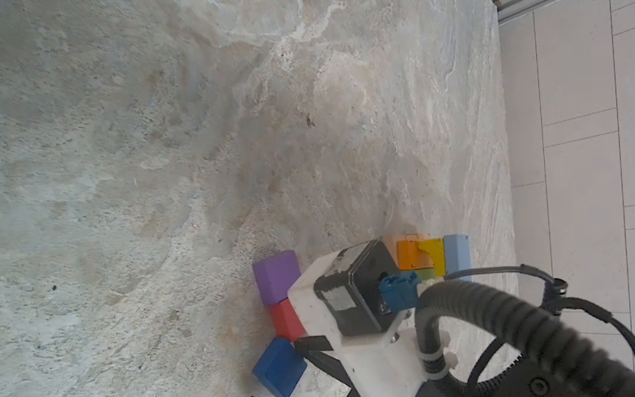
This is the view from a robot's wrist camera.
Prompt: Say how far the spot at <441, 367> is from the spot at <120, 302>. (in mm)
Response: 175 mm

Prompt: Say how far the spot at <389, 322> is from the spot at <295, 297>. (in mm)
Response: 46 mm

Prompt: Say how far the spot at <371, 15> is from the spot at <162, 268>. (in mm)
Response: 333 mm

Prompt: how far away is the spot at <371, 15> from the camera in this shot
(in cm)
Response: 45.0 cm

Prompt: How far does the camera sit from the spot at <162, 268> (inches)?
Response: 9.8 in

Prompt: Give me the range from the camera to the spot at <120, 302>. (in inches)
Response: 9.0 in

